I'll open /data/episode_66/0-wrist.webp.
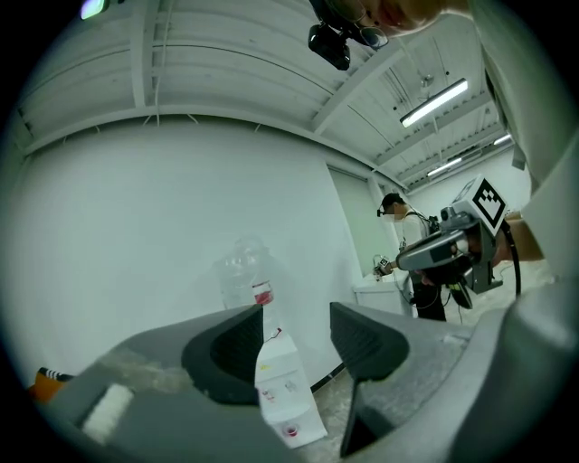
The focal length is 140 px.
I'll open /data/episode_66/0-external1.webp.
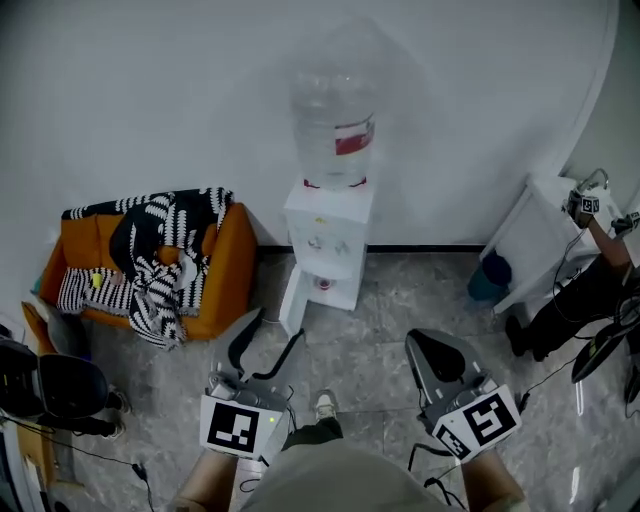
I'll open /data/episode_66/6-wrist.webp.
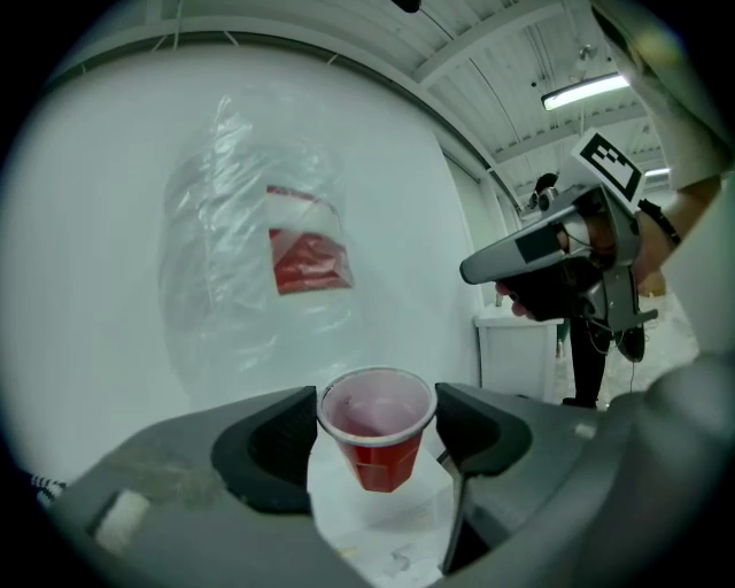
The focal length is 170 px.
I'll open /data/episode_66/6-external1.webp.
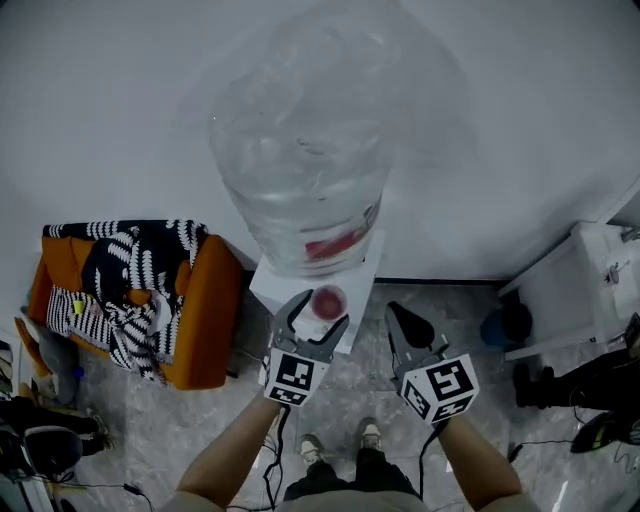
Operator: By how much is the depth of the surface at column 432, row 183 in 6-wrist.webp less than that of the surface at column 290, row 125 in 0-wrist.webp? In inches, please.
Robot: 11.3 inches
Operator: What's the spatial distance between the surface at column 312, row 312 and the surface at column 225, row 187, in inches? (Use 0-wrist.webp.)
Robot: 47.9 inches
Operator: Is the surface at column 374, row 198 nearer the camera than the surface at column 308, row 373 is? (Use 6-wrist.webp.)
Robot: no
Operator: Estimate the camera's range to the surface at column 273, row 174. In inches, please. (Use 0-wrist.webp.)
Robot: 48.8 inches
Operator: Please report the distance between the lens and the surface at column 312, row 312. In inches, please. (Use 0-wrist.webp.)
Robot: 40.0 inches
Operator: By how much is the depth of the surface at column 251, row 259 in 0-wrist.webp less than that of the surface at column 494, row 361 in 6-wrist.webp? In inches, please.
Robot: 13.7 inches
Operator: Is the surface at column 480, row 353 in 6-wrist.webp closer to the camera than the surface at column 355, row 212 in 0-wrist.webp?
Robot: yes
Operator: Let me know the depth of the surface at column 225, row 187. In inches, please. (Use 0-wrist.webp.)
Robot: 38.4 inches
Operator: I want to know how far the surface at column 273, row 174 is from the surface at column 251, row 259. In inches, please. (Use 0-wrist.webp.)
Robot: 36.9 inches
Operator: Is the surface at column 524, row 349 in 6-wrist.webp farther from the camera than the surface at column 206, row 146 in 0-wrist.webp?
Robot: no
